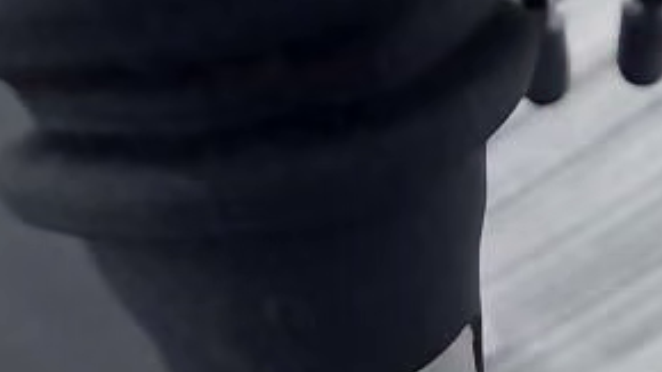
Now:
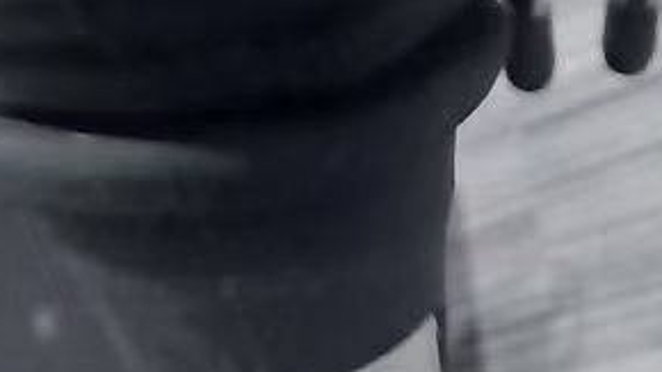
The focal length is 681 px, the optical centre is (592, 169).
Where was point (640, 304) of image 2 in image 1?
[588, 321]
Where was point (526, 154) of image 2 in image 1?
hidden
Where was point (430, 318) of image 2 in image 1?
on the gripper
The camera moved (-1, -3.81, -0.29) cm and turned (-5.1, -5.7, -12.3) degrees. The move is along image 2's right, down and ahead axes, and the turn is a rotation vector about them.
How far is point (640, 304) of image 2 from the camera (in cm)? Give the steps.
Same point in image 1: (588, 321)
Lens distortion: small
With the camera's turn undone = (588, 321) rotated by (5.1, 5.7, 12.3) degrees = (629, 262)
Parallax in y = 262 − 304 = -42 px
Pixels from centre = 262 − 169 = 93 px
Depth = (focal length × move down − pixels from centre × move ahead) / parallax = (681 × (-3.81) − 93 × (-0.29)) / (-42) = (-2594.61 − (-26.97)) / (-42) = -2567.64 / (-42) = 61.1 cm
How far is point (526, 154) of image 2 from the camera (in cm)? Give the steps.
Same point in image 1: hidden, so can't triangulate
Estimated depth ≈ 69.5 cm
